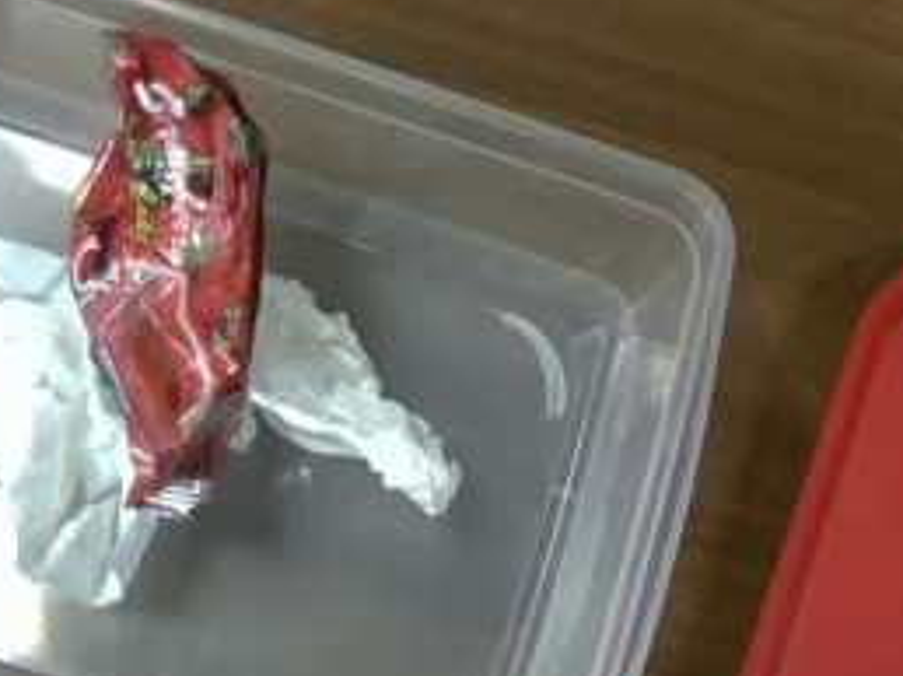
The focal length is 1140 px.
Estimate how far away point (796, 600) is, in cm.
36.7
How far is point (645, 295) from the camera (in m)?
0.351
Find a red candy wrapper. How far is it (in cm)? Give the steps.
Pixel: (169, 243)
Endpoints: (156, 505), (173, 46)
Size in pixels = sqrt((173 - 156)^2 + (505 - 46)^2) = 459 px
True size: about 12.3 cm
Distance = focal length * true size / size in pixels = 1140 * 12.3 / 459 = 30.5 cm
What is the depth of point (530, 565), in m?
0.359
